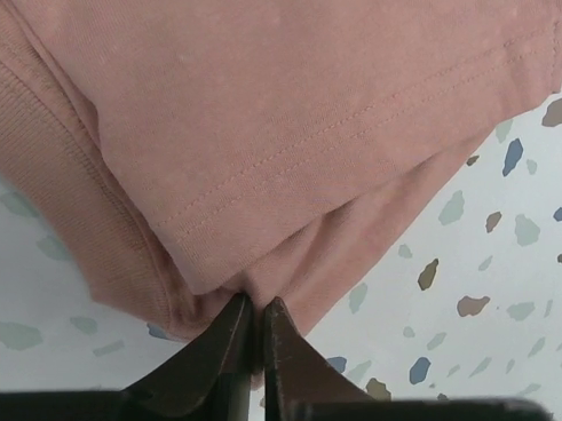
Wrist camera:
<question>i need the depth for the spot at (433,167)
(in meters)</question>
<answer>0.169 meters</answer>
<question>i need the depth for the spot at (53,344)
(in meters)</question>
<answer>0.148 meters</answer>
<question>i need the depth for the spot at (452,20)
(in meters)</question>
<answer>0.150 meters</answer>
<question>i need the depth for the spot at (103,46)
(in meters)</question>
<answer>0.121 meters</answer>
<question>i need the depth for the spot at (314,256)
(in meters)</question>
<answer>0.161 meters</answer>
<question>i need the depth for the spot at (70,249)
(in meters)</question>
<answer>0.137 meters</answer>
